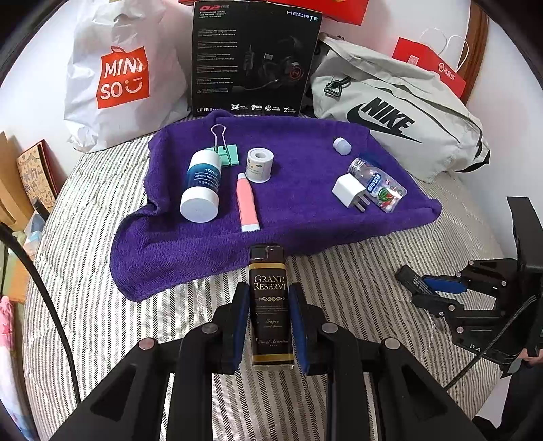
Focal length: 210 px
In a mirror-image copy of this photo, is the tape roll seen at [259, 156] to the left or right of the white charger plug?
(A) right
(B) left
A
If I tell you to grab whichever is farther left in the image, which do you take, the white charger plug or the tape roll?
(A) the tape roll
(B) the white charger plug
A
